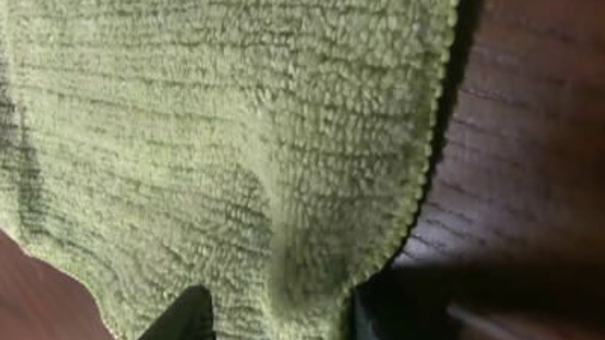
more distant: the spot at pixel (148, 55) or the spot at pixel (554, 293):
the spot at pixel (148, 55)
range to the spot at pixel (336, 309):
9.8 cm
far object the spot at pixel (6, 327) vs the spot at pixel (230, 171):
the spot at pixel (6, 327)
